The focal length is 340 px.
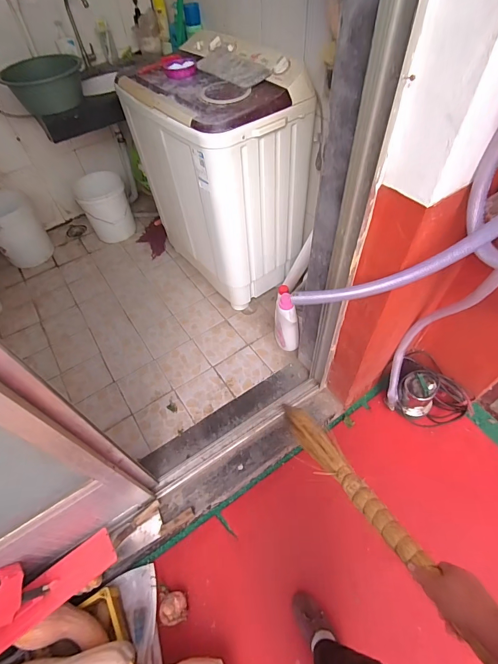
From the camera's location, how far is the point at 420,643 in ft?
3.293

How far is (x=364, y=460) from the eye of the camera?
4.836ft

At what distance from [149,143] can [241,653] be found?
194.9 cm

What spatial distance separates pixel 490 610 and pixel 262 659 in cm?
100.3

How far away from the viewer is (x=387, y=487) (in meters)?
1.426

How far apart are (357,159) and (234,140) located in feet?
1.808

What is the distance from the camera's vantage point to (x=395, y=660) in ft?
3.300

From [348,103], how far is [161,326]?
4.676 ft

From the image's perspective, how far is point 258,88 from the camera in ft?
3.885

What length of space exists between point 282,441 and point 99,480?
2.387ft

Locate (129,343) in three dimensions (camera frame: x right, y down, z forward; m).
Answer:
(-0.640, 0.059, 1.819)

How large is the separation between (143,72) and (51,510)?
165.7cm

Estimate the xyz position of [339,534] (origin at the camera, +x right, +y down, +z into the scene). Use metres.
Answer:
(0.336, 0.747, 1.255)

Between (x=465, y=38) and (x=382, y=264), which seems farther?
(x=382, y=264)

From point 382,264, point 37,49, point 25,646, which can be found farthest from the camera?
point 37,49

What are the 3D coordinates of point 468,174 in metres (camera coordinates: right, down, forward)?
(0.448, -0.320, 0.692)

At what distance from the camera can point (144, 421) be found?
1510 millimetres

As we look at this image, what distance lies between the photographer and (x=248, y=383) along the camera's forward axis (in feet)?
5.207

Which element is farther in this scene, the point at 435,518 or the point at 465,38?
the point at 435,518

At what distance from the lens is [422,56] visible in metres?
0.530

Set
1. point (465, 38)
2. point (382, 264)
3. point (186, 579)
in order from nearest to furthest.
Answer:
point (465, 38)
point (382, 264)
point (186, 579)

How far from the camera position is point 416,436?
147.2 cm

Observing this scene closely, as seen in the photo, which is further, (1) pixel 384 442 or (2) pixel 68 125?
(2) pixel 68 125
